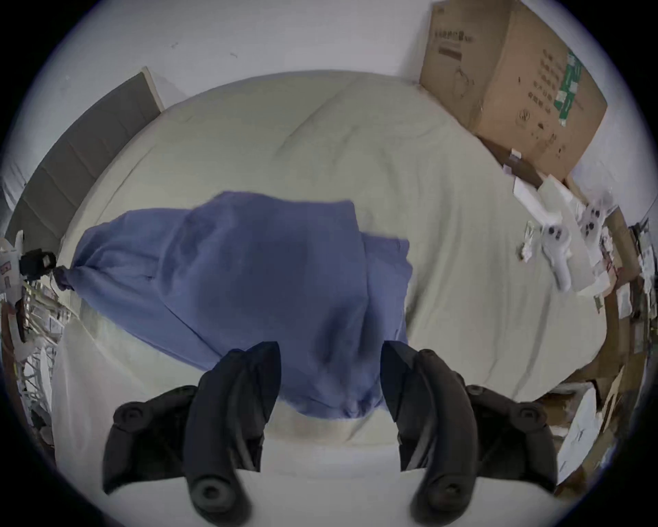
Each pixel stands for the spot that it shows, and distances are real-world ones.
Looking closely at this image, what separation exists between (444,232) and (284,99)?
51.1cm

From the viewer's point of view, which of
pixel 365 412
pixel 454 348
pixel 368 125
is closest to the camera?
pixel 365 412

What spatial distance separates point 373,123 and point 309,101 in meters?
0.20

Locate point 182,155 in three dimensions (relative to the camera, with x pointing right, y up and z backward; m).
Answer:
(-0.314, 0.231, -0.296)

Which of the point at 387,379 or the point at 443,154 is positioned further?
the point at 443,154

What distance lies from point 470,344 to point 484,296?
0.193 feet

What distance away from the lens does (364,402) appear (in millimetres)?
132

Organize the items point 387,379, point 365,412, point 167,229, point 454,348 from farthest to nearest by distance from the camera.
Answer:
point 167,229, point 454,348, point 365,412, point 387,379

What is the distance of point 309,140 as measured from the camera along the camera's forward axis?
282 millimetres

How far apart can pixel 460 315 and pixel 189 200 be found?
1.241ft

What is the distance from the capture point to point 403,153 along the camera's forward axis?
271 mm

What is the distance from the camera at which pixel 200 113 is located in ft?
1.39

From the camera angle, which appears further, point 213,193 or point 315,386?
point 213,193

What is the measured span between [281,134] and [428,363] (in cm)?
37.9

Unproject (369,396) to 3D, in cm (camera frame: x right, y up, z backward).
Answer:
(3.3, -10.9, -13.4)

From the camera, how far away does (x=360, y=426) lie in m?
0.13

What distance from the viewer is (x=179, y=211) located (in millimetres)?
218

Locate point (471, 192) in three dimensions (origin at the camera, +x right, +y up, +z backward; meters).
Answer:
(0.225, 0.112, -0.241)

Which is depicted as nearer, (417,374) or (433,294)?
(417,374)

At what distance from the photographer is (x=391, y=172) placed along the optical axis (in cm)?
24.8

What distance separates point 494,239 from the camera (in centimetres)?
20.6

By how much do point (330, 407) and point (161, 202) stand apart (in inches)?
14.66

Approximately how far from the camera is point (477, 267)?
18.8 centimetres
